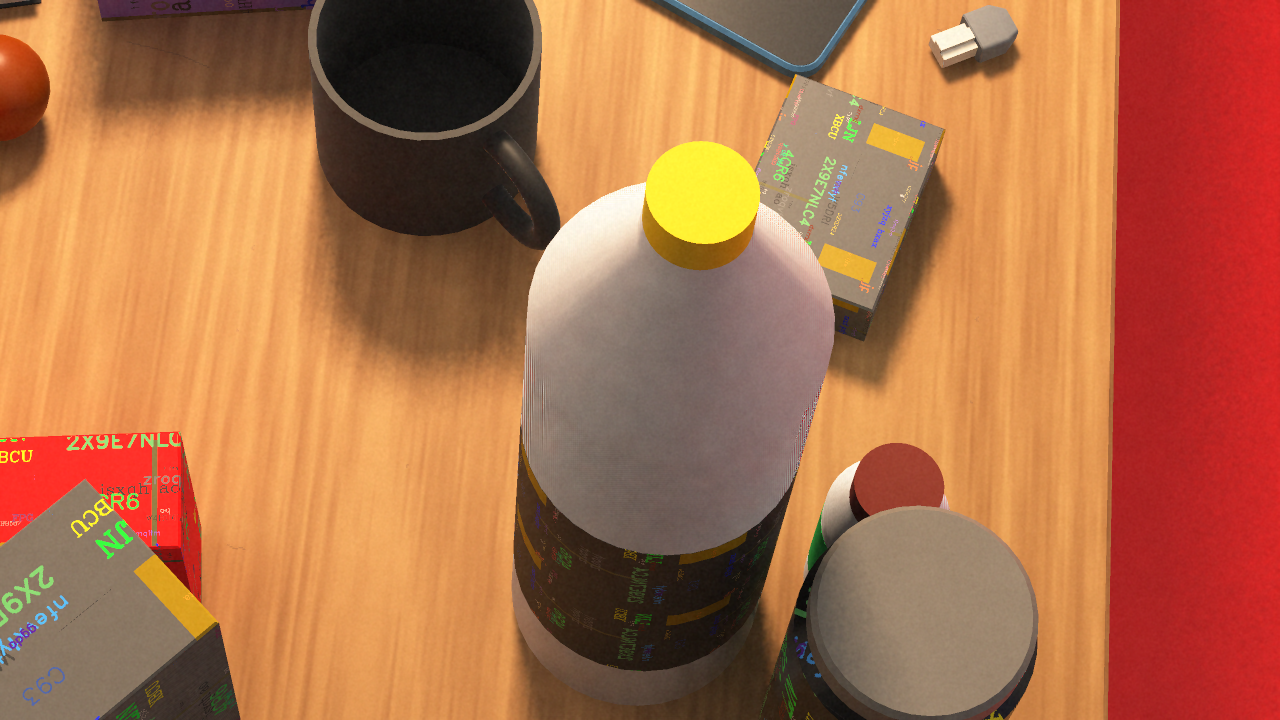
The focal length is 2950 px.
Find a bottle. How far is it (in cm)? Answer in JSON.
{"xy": [662, 426], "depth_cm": 81.7}
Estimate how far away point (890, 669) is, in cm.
89.1
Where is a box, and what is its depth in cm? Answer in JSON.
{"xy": [847, 188], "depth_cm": 109.3}
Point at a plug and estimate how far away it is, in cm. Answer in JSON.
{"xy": [975, 37], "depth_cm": 114.0}
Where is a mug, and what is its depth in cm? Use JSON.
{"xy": [431, 92], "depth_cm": 112.5}
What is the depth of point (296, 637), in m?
1.039
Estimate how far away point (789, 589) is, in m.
1.057
